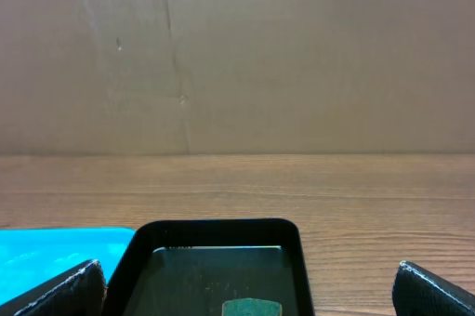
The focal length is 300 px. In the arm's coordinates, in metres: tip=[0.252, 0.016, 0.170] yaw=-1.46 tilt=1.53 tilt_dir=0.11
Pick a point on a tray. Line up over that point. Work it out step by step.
Tray: pixel (197, 264)
Going straight down, the gripper lands: below the image
Error right in the image ≈ -0.067 m
Error up in the image ≈ 0.195 m
Image right, in the arm's axes = (cos(yaw), sin(yaw)) = (cos(-1.46), sin(-1.46)) = (0.111, -0.994)
Image up, in the arm's axes = (-sin(yaw), cos(yaw)) = (0.994, 0.111)
Move = error right * image right + error up * image up = -0.067 * (0.111, -0.994) + 0.195 * (0.994, 0.111) = (0.186, 0.088) m
New position = tip + move = (0.252, 0.016) + (0.186, 0.088) = (0.438, 0.104) m
Distance to move = sqrt(0.186^2 + 0.088^2) = 0.206 m
Lined up before the move (within 0.02 m)? 0.206 >= 0.02, so no
